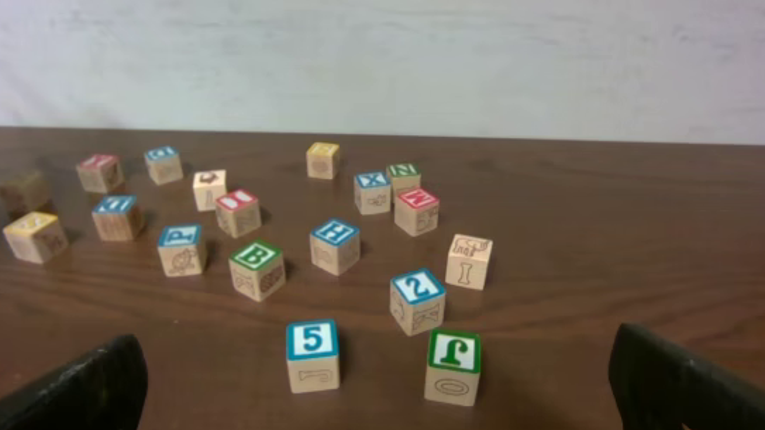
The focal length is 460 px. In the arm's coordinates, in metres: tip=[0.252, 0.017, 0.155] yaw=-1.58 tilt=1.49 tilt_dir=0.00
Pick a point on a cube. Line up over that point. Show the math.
Cube: pixel (452, 355)
Where the gripper would land: below the image
Error right in the image ≈ 0.046 m
Error up in the image ≈ 0.123 m
Image right, in the arm's axes = (cos(yaw), sin(yaw)) = (cos(-1.58), sin(-1.58)) = (-0.009, -1.000)
Image up, in the arm's axes = (-sin(yaw), cos(yaw)) = (1.000, -0.009)
Move = error right · image right + error up · image up = 0.046 · (-0.009, -1.000) + 0.123 · (1.000, -0.009) = (0.123, -0.047) m
Target = tip + move = (0.252, 0.017) + (0.123, -0.047) = (0.375, -0.030) m
Length of the move = √(0.123² + (-0.047)²) = 0.132 m
Already lined up (within 0.02 m)? 0.132 ≥ 0.02, so no
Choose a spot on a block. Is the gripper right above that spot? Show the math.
Block: pixel (312, 337)
Where the gripper would land: below the image
Error right in the image ≈ -0.038 m
Error up in the image ≈ 0.137 m
Image right, in the arm's axes = (cos(yaw), sin(yaw)) = (cos(-1.58), sin(-1.58)) = (-0.009, -1.000)
Image up, in the arm's axes = (-sin(yaw), cos(yaw)) = (1.000, -0.009)
Move = error right · image right + error up · image up = -0.038 · (-0.009, -1.000) + 0.137 · (1.000, -0.009) = (0.137, 0.037) m
Target = tip + move = (0.252, 0.017) + (0.137, 0.037) = (0.389, 0.054) m
Length of the move = √(0.137² + 0.037²) = 0.142 m
Lined up (within 0.02 m)? 0.142 ≥ 0.02, so no
